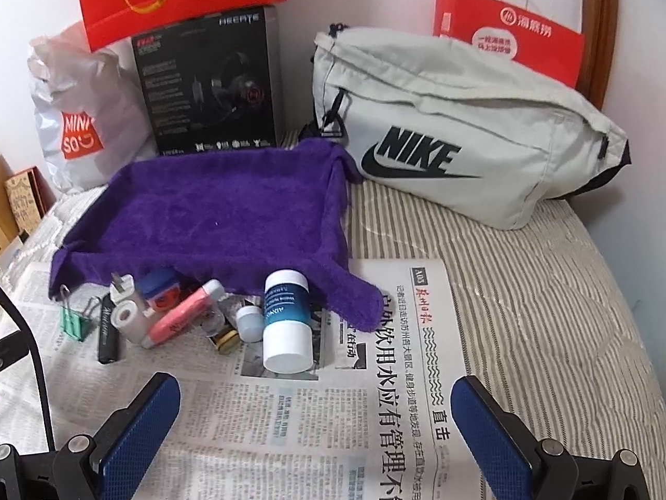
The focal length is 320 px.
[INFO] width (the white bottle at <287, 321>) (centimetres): 3.5
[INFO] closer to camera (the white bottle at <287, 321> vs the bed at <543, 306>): white bottle
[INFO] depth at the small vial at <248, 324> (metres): 0.244
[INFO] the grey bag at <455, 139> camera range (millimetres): 289
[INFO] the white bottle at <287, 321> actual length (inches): 3.2
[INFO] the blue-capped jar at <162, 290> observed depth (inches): 10.2
